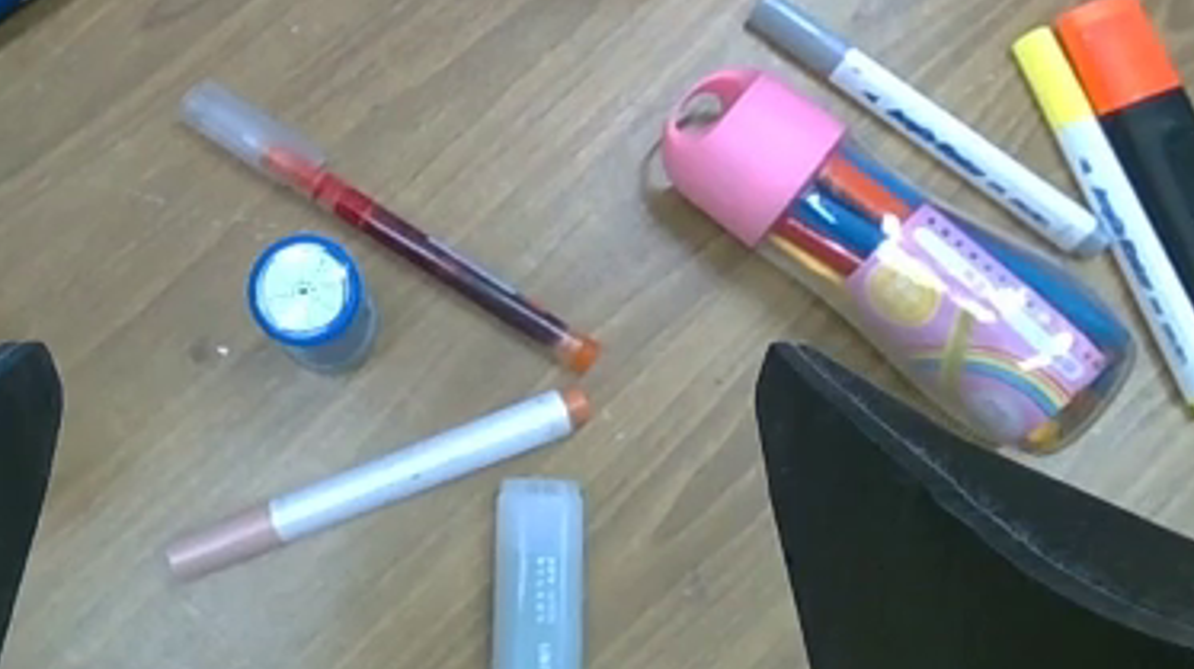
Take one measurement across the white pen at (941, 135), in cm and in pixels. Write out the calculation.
Actual size ≈ 12.1 cm
Endpoints: (756, 4), (1098, 246)
Size in the image = √((1098 − 756)² + (246 − 4)²) = 419 px
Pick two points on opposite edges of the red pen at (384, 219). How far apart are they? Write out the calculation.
Actual size ≈ 14.3 cm
Endpoints: (186, 95), (598, 354)
Size in the image = √((598 − 186)² + (354 − 95)²) = 487 px
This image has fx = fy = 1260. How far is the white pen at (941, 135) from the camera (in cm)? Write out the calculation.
Depth = focal length × actual size / size in the image = 1260 × 12.1 / 419 = 36.4 cm
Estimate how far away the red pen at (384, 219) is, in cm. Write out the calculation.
Depth = focal length × actual size / size in the image = 1260 × 14.3 / 487 = 37.0 cm
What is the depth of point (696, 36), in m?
0.386
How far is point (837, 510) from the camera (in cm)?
12.0
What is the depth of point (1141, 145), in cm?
36.2
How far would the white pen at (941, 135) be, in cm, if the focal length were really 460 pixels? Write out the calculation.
Depth = focal length × actual size / size in the image = 460 × 12.1 / 419 = 13.3 cm
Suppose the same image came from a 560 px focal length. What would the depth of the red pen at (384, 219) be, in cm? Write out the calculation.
Depth = focal length × actual size / size in the image = 560 × 14.3 / 487 = 16.4 cm
